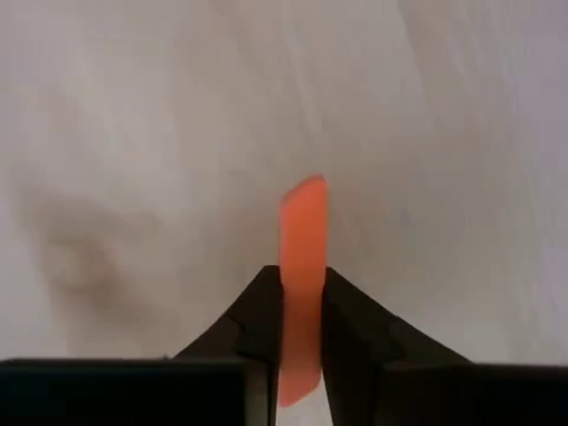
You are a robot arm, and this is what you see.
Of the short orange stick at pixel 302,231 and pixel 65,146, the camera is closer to the short orange stick at pixel 302,231.
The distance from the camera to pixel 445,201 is 126 mm.
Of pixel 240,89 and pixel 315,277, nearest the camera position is pixel 315,277.
